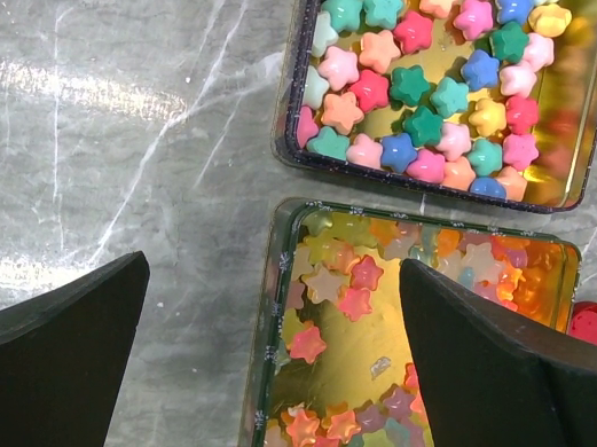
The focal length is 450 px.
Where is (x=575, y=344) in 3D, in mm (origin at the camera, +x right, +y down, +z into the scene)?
(50, 22, 82)

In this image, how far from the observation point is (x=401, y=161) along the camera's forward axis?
26.1 cm

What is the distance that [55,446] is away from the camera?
0.09m

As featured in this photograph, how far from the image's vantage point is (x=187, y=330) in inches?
10.19

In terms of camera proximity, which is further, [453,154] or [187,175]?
[453,154]

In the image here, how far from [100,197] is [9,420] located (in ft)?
0.58

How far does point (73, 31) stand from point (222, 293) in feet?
0.53

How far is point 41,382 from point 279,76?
8.14 inches

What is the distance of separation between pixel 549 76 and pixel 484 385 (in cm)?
26.4

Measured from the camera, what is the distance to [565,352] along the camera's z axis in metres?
0.07

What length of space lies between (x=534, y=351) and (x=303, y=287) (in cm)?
19.1

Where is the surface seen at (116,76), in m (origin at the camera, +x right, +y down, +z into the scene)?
(-0.097, -0.078, 0.233)

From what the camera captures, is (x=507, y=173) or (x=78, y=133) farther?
(x=507, y=173)

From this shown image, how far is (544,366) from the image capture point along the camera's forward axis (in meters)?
0.07

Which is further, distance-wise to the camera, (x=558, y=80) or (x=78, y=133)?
(x=558, y=80)

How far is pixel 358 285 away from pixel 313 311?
0.03 m

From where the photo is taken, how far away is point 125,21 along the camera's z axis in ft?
0.76

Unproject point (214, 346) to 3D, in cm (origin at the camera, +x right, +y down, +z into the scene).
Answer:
(-4.9, 7.2, 26.4)

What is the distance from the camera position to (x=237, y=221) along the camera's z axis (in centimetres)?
25.8

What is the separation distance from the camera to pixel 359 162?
25.4cm

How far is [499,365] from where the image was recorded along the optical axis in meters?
0.08
